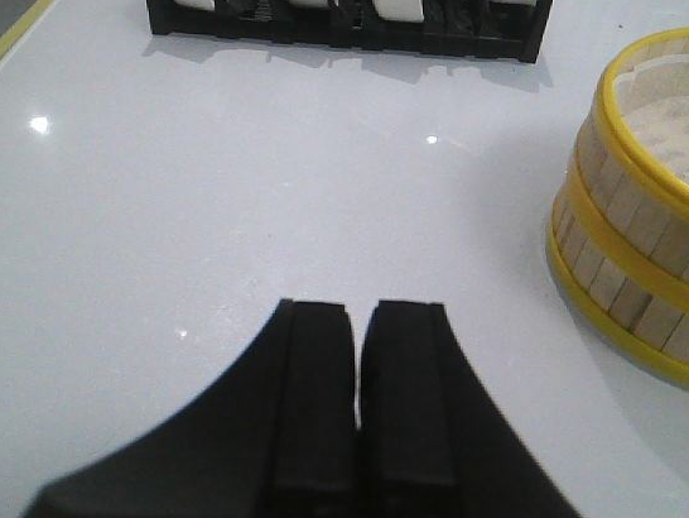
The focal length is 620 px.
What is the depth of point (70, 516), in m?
0.061
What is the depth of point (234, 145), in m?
0.527
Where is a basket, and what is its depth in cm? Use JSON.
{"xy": [656, 221], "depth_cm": 33.2}
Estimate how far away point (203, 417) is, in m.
0.079
